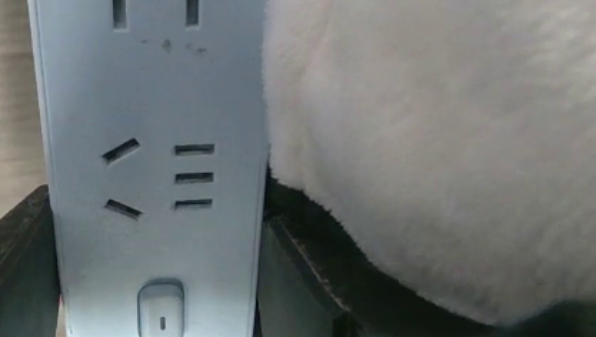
Pixel <122, 6> sits 0.101 m from the camera.
The real-world distance between pixel <262, 19> and pixel <113, 64> is approximately 0.027 m.
Pixel <47, 244> is at a depth of 0.107 m.
